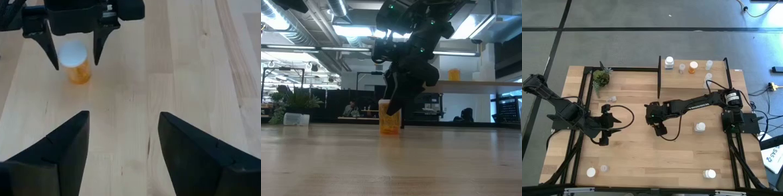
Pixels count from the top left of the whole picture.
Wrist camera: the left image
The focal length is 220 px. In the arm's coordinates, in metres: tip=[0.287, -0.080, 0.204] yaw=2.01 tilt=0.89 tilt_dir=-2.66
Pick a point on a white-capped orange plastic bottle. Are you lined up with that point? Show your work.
White-capped orange plastic bottle: pixel (75, 64)
Spot straight below the gripper: (123, 180)
Gap right in the image ~ -0.062 m
Gap up in the image ~ 0.147 m
Image right, in the arm's axes = (cos(yaw), sin(yaw)) = (cos(2.01), sin(2.01)) = (-0.425, 0.905)
Image up, in the arm's axes = (-sin(yaw), cos(yaw)) = (-0.905, -0.425)
Move = gap right * image right + gap up * image up = -0.062 * (-0.425, 0.905) + 0.147 * (-0.905, -0.425) = (-0.107, -0.119) m
New position = tip + move = (0.287, -0.080) + (-0.107, -0.119) = (0.180, -0.199) m
Distance to move = sqrt((-0.107)**2 + (-0.119)**2) = 0.160 m
Lined up (within 0.02 m)? 0.160 >= 0.02, so no
